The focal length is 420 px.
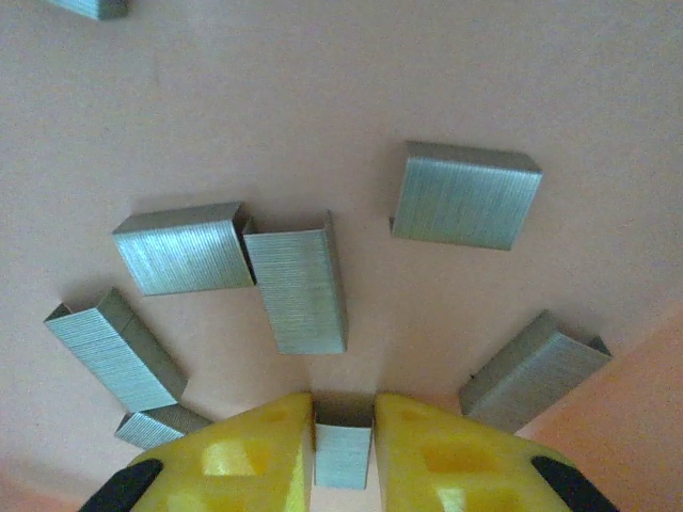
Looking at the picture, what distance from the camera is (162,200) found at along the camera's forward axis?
6.5cm

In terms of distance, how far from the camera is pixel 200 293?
0.248ft

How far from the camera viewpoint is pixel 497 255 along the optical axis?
6.7 centimetres

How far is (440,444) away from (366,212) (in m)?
0.041

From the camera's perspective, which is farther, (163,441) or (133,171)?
(163,441)

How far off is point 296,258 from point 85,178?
34mm

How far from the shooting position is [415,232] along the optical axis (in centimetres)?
6.0

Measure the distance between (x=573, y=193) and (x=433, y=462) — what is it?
49mm

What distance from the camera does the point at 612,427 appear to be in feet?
0.261

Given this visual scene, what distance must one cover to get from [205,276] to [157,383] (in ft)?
0.101

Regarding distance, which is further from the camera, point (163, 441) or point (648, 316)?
point (163, 441)

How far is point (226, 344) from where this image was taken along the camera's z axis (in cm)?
8.3

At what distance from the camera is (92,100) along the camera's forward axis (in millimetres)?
57

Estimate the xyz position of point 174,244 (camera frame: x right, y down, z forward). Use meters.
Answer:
(-0.024, -0.002, 0.063)

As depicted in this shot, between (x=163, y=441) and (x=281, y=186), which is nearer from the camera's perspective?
(x=281, y=186)

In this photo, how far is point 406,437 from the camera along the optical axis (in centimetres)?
6.9

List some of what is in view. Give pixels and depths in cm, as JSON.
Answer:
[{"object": "small staple strip", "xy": [344, 461], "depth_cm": 9.5}, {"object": "salmon-pink tray", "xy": [448, 64], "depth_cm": 5.2}]

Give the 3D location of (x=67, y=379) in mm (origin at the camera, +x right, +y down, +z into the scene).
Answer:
(-60, 27, 93)
